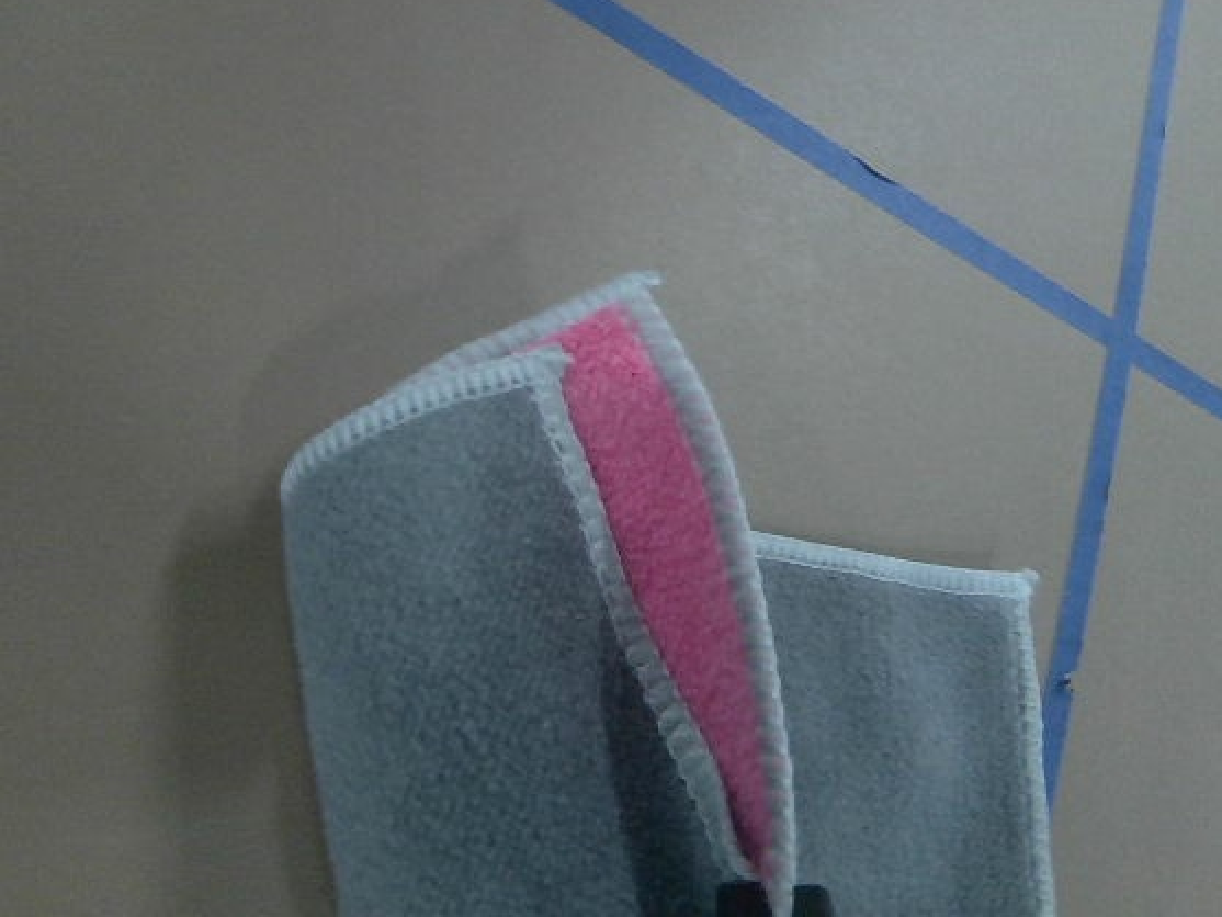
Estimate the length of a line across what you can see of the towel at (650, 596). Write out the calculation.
Real size: about 16.6 cm
Endpoints: (291, 598), (1028, 594)
Apparent size = sqrt((1028 - 291)^2 + (598 - 594)^2) = 737 px
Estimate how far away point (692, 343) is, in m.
0.240
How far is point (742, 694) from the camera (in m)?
0.174
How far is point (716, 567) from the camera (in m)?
0.179
